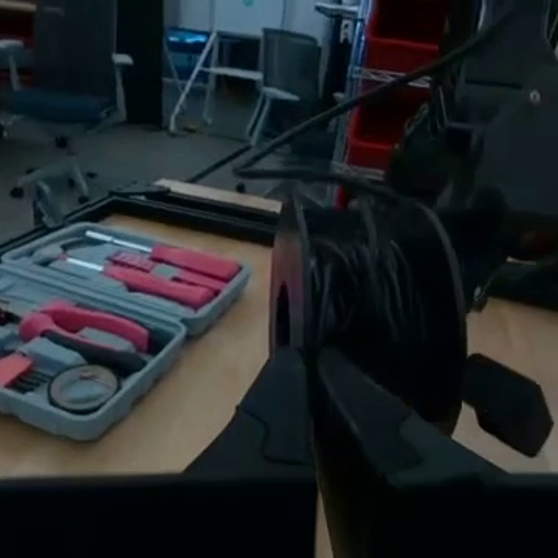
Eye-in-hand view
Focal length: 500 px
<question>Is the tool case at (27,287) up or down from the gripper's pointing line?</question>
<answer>You'd move down.</answer>
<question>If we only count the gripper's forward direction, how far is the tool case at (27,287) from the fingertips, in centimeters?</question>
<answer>The tool case at (27,287): 28 cm.</answer>
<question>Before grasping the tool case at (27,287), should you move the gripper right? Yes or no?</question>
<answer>no</answer>
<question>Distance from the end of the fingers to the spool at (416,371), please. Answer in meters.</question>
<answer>0.03 m away.</answer>
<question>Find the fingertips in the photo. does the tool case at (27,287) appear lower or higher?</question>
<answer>The tool case at (27,287) is higher in the photo.</answer>
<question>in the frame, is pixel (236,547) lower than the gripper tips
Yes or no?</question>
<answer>Yes.</answer>
